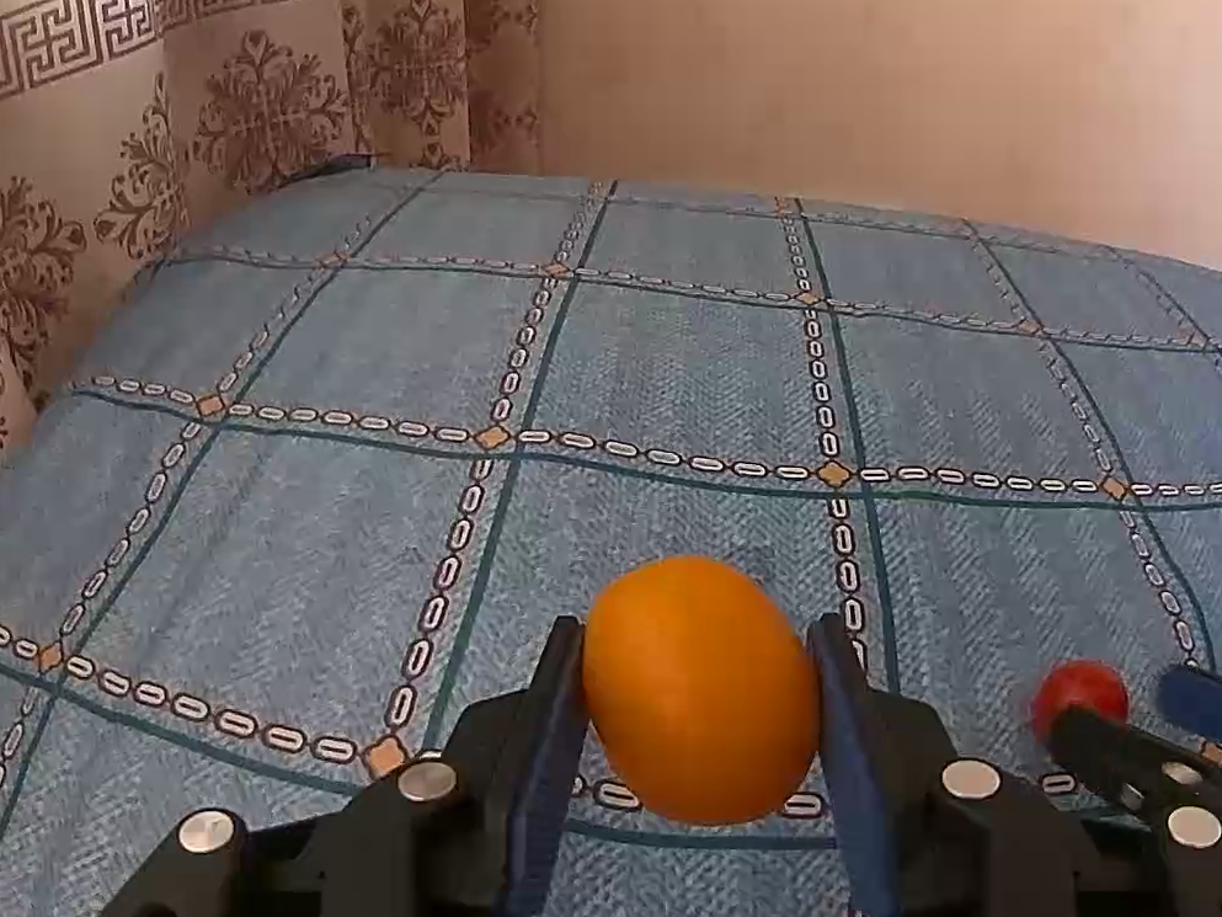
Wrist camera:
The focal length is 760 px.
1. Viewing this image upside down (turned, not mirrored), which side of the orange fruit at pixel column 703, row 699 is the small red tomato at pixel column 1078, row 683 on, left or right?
left
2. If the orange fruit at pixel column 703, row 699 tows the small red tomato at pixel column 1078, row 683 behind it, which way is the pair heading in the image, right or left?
left
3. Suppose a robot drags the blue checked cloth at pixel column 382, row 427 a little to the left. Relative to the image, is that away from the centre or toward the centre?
away from the centre
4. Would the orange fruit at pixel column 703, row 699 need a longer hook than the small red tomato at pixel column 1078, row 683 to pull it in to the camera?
no
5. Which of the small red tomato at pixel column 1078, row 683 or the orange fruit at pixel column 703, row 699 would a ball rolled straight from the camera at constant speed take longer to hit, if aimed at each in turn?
the small red tomato
